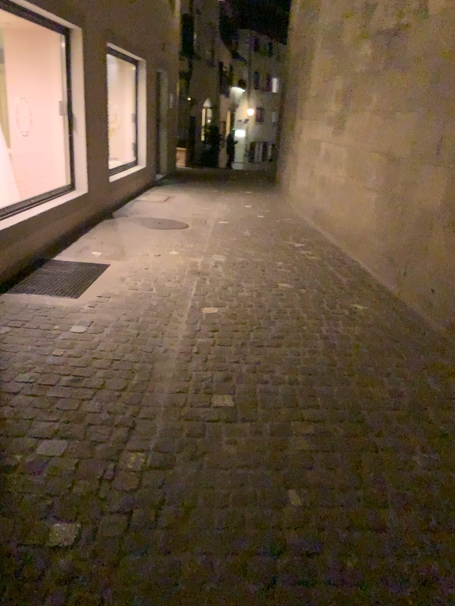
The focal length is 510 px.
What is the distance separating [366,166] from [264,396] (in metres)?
3.16

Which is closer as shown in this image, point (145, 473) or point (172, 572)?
point (172, 572)

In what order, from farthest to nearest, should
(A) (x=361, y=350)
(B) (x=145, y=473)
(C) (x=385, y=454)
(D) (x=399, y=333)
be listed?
(D) (x=399, y=333) > (A) (x=361, y=350) > (C) (x=385, y=454) > (B) (x=145, y=473)

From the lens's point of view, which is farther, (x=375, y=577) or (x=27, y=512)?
(x=27, y=512)

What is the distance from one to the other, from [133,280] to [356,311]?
1766 millimetres

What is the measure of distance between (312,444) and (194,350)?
1.05 meters

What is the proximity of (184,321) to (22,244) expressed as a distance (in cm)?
171

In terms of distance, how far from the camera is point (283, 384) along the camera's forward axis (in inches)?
106

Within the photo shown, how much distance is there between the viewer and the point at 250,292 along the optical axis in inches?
158

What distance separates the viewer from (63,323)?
3.28 meters

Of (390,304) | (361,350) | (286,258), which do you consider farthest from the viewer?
(286,258)

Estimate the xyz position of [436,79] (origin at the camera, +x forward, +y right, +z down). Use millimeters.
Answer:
(3661, 1491, -1596)

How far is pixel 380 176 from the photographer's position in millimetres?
4592

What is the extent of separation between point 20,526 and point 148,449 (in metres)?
0.58

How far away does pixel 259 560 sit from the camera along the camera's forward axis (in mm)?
1644

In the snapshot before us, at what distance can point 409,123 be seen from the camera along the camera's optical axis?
408 cm

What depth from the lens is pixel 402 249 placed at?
13.4 feet

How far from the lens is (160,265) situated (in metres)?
4.56

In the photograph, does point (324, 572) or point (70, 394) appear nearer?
point (324, 572)

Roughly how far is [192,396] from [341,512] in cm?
97

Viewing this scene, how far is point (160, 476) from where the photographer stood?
79.2 inches

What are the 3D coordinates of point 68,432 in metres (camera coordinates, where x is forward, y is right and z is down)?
(2.22, -0.68, 0.56)

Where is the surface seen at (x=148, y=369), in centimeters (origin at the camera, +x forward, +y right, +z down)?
(278, -43, 36)
